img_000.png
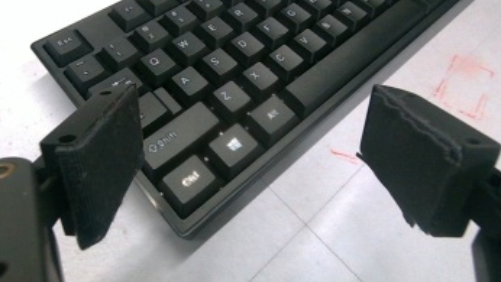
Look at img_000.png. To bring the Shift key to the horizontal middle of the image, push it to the right.
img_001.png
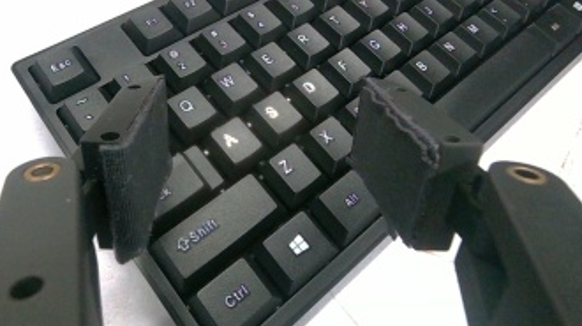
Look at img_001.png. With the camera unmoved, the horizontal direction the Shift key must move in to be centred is right.
